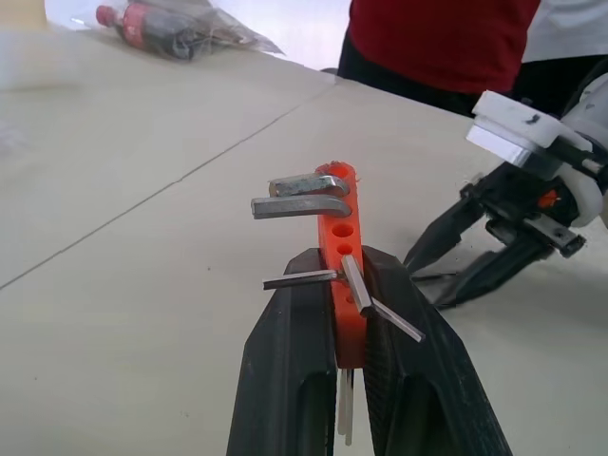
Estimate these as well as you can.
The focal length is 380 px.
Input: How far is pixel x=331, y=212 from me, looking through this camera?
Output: 8.1 centimetres
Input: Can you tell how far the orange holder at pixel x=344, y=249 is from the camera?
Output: 8.3 centimetres
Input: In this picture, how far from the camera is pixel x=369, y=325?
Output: 7.2 centimetres
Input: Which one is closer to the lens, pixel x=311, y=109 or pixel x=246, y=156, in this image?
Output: pixel x=246, y=156
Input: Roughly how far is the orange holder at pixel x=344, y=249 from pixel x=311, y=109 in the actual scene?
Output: 45.5 centimetres
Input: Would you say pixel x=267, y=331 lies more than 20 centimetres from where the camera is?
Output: no
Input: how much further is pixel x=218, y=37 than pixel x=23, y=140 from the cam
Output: 33.6 centimetres
